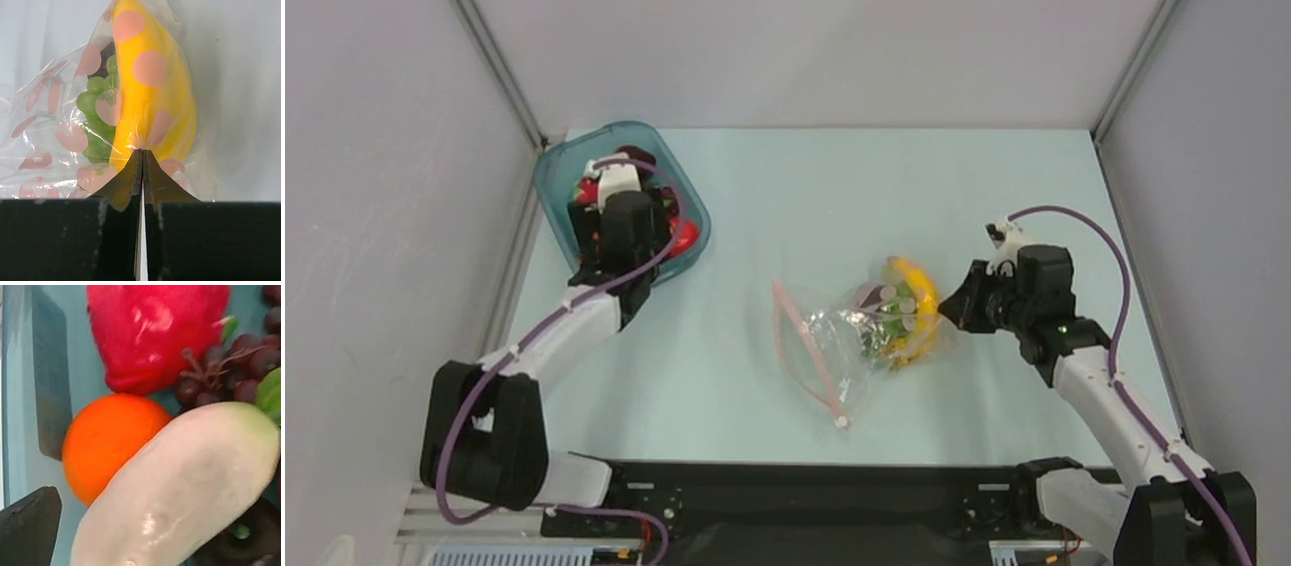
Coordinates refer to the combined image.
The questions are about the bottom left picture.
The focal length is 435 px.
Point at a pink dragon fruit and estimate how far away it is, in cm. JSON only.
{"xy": [156, 309], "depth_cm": 25.3}
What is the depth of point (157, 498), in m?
0.198
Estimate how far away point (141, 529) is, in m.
0.196
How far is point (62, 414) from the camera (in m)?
0.294
